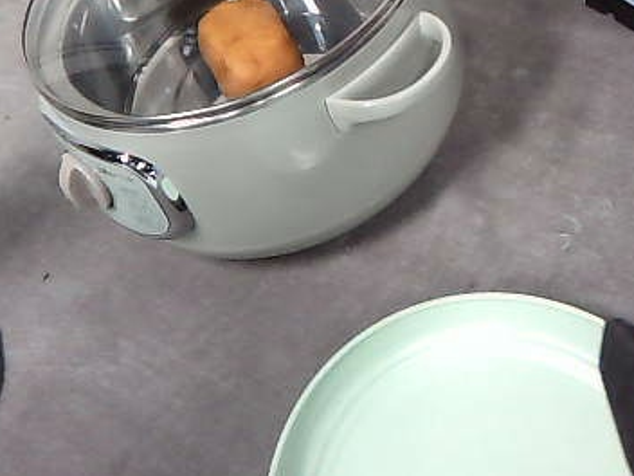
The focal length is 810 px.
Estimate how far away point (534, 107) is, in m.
0.509
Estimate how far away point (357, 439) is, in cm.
39.6
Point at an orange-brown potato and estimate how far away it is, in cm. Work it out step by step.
Location: (247, 47)
Opposite edges: (207, 62), (283, 25)
Size in the image = √((283 − 207)² + (62 − 25)²) = 85 px
True size ≈ 5.1 cm
Distance from the camera = focal length × true size ÷ size in the image = 810 × 5.1 ÷ 85 = 48.6 cm
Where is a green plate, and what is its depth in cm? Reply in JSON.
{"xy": [449, 453], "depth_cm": 38.1}
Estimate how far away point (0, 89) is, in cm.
68.7
